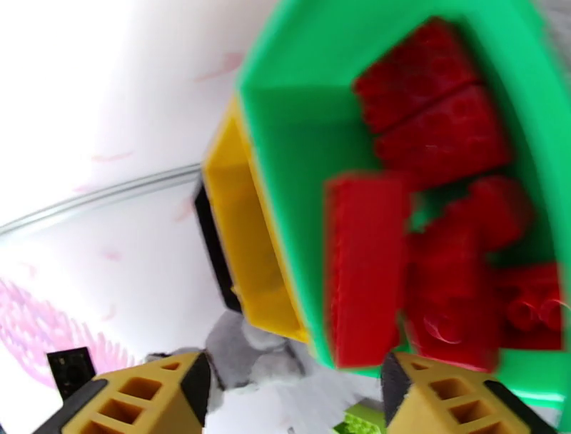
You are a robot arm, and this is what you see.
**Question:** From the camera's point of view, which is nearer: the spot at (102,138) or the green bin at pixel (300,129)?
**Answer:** The green bin at pixel (300,129) is closer to the camera.

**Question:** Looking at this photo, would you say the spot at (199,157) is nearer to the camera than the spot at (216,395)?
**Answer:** No

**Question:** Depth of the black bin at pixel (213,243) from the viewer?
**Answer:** Close to 0.349 m.

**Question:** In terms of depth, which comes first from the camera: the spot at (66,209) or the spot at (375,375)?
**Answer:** The spot at (375,375) is in front.

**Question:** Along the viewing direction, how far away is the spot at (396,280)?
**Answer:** Around 0.089 m.

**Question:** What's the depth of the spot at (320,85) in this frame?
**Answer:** Close to 0.142 m.

